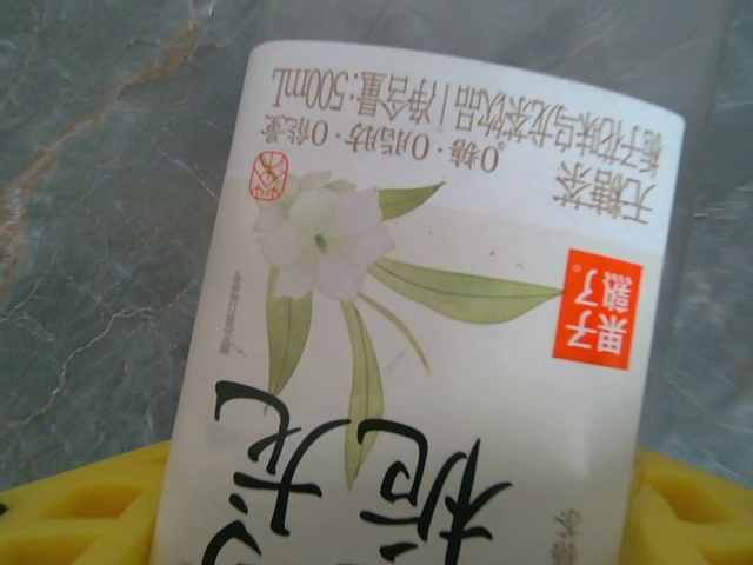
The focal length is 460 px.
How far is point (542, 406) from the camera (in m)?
0.05
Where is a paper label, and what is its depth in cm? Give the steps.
Location: (421, 341)
Edge pixels: (201, 295), (646, 363)
Span in pixels = √((646 − 201)² + (363 − 295)²) = 450 px
Real span ≈ 5.5 cm
Distance = focal length × real span ÷ span in pixels = 460 × 5.5 ÷ 450 = 5.6 cm
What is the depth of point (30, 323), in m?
0.12
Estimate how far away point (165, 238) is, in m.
0.12
